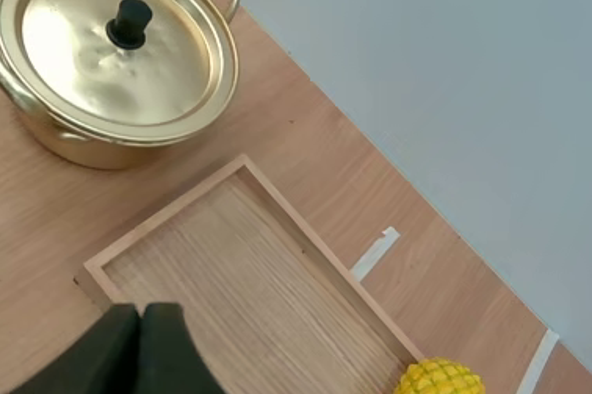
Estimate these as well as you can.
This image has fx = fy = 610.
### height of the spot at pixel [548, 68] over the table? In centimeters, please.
It's 16.5 cm up.

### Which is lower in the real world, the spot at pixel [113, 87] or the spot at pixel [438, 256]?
It's the spot at pixel [438, 256].

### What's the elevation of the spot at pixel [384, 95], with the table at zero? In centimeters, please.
Its height is 4.5 cm.

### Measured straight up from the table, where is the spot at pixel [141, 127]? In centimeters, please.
Its height is 7.0 cm.

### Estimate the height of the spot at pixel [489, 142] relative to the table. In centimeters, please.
It's 8.8 cm up.

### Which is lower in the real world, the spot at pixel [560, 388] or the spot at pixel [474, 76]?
It's the spot at pixel [560, 388].

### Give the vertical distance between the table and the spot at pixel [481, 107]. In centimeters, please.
It's 10.5 cm up.

